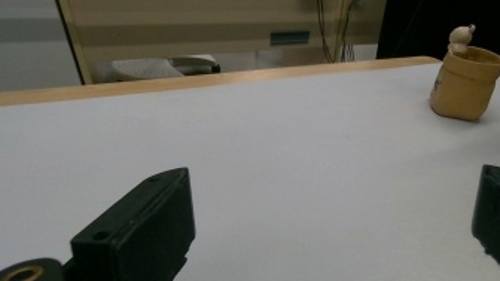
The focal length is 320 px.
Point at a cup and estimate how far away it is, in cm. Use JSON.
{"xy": [469, 72], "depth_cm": 38.0}
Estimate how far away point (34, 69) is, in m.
1.116
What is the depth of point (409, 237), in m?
0.242
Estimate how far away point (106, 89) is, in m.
0.447
